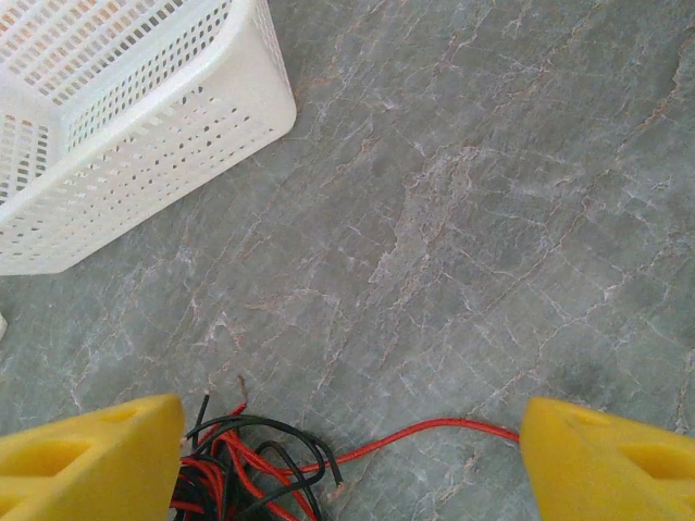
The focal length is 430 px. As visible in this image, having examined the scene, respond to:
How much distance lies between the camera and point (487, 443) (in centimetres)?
19.6

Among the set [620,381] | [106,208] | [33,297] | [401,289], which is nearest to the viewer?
[620,381]

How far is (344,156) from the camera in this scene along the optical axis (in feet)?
0.917

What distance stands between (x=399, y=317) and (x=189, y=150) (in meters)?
0.166

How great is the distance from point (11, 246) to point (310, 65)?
248 mm

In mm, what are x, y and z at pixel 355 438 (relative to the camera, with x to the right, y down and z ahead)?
(4, 95, 226)

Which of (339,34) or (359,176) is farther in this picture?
(339,34)

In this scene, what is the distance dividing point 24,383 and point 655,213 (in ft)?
1.584

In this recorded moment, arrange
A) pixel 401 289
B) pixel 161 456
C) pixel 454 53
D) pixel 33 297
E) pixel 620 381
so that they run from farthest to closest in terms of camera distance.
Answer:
pixel 33 297 → pixel 454 53 → pixel 401 289 → pixel 620 381 → pixel 161 456

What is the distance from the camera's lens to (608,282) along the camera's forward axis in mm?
190

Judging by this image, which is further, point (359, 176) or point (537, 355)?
point (359, 176)

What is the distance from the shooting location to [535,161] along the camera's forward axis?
0.220 metres

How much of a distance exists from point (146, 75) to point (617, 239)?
0.422m

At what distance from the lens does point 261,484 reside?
0.798 feet

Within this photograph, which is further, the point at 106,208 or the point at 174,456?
the point at 106,208

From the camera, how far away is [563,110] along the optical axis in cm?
22.0

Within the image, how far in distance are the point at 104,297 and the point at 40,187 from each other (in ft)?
0.466

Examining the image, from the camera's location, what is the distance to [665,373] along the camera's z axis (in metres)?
0.172

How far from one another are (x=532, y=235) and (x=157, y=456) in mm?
190

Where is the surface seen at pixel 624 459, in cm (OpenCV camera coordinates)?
(4.3, 3.1, 6.5)

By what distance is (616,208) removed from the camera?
0.197 meters

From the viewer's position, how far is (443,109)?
25.5cm

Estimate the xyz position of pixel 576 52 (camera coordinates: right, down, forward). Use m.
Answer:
(0.124, -0.112, 0.225)
